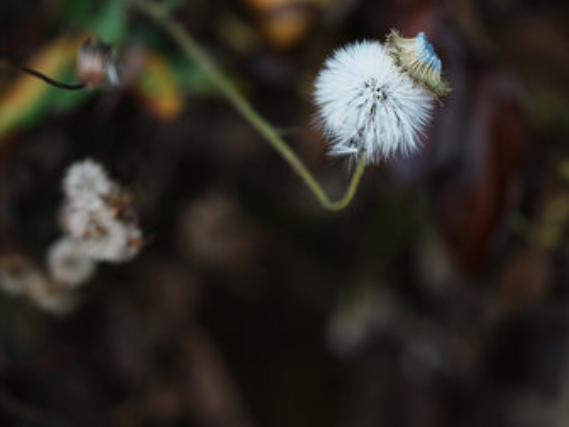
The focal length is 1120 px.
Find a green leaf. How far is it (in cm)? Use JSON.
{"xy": [31, 95], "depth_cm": 22.5}
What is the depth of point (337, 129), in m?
0.176
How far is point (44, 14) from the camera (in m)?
0.249
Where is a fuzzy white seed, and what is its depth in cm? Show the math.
Position in the image: (370, 104)
Edges: (331, 56), (410, 153)
Span in pixels = √((410 − 331)² + (153 − 56)²) = 125 px
Physical span ≈ 1.9 cm
Distance = focal length × physical span / span in pixels = 1120 × 1.9 / 125 = 17.0 cm
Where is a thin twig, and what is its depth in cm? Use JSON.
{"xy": [234, 92], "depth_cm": 20.2}
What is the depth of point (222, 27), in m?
0.256
